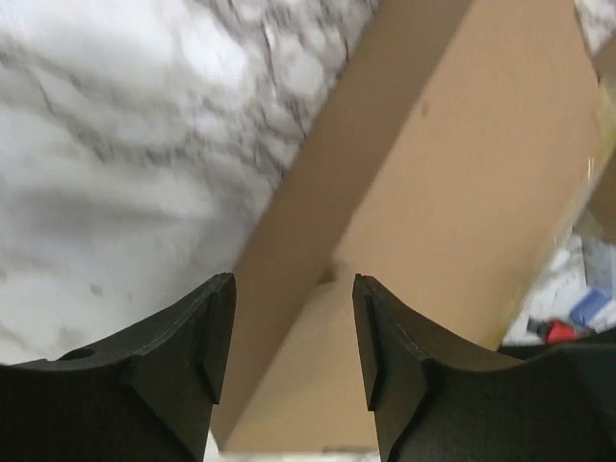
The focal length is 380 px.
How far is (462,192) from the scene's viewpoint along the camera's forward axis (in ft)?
0.580

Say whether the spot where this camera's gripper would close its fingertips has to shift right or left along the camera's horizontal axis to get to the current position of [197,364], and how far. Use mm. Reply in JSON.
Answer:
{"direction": "left", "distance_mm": 24}

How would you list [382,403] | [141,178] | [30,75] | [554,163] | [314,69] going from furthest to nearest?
[554,163] → [314,69] → [141,178] → [30,75] → [382,403]

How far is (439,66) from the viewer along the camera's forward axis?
0.147m

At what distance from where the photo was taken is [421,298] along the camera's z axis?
18.9 centimetres

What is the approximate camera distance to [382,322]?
0.331 feet

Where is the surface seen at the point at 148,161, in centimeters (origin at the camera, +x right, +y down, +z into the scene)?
(-7.0, -3.2, 16.2)

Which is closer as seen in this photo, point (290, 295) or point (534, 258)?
point (290, 295)

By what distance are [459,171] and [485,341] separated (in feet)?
0.434

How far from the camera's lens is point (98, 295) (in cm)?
16.9

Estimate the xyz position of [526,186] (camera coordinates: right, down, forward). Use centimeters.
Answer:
(11.7, -2.7, 20.2)

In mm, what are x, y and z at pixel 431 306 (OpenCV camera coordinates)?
(63, 37, 196)

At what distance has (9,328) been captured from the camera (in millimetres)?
155

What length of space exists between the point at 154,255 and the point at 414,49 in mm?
148

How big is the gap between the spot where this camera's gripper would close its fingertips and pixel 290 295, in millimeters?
12

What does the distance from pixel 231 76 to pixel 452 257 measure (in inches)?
5.43

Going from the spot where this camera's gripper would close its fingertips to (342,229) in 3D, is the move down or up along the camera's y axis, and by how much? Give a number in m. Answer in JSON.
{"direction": "up", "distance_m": 0.021}

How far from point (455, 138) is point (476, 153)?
0.017m

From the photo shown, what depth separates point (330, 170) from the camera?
17.1cm

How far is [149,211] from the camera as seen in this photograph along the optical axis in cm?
16.9

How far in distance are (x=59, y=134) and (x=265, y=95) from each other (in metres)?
0.088

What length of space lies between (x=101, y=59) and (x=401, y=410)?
156 millimetres

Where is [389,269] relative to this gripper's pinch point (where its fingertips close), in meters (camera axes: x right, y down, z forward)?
(0.042, -0.003, 0.021)

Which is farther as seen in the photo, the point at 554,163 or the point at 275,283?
the point at 554,163

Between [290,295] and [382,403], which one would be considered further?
[290,295]

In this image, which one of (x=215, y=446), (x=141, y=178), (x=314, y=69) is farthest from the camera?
(x=215, y=446)

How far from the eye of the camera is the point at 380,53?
0.578 feet
